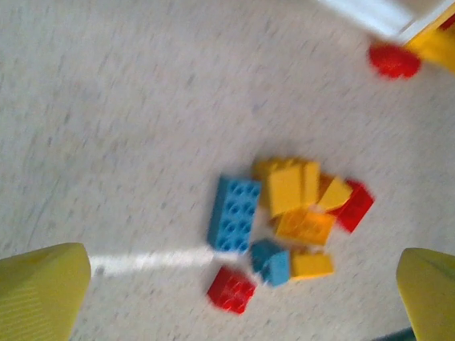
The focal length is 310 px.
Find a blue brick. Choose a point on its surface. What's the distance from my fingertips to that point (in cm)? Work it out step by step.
Where the fingertips would meet: at (242, 262), depth ≈ 9.3 cm
Blue brick: at (236, 198), depth ≈ 26.1 cm
Forward = object depth − fingertip depth = 26.1 − 9.3 = 16.8 cm
Right of the fingertips ≈ -0.2 cm
Down from the fingertips ≈ 0.8 cm
Distance = √(forward² + right² + down²) = √(16.8² + (-0.2)² + 0.8²) = 16.8 cm
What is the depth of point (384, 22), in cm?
28.7
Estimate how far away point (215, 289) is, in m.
0.276
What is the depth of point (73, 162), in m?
0.219
